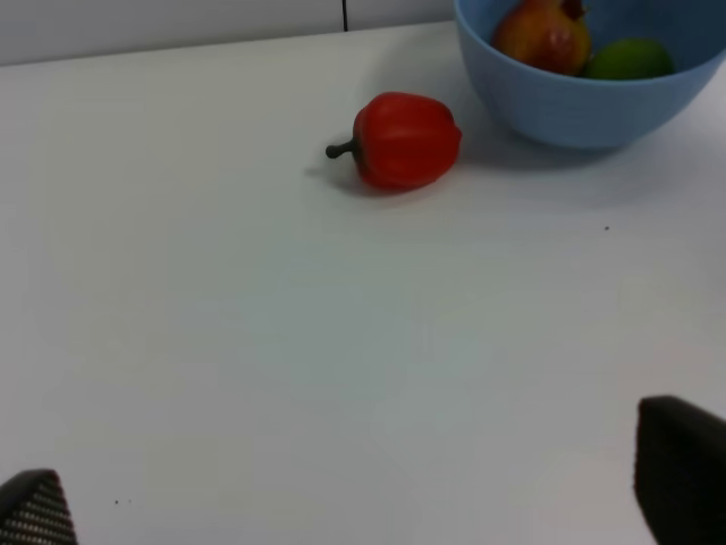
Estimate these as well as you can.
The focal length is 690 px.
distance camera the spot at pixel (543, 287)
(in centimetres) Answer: The estimated depth of the spot at pixel (543, 287) from the camera is 45.3 cm.
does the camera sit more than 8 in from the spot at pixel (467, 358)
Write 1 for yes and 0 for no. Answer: 1
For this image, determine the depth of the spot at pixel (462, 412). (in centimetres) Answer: From the viewpoint of this photo, the spot at pixel (462, 412) is 39.3 cm away.
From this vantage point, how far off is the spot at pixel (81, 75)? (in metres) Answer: The estimated depth of the spot at pixel (81, 75) from the camera is 0.604 m.
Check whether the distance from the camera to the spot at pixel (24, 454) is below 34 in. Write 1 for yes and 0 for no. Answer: 1
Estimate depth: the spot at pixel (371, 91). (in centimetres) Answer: The depth of the spot at pixel (371, 91) is 59.2 cm.
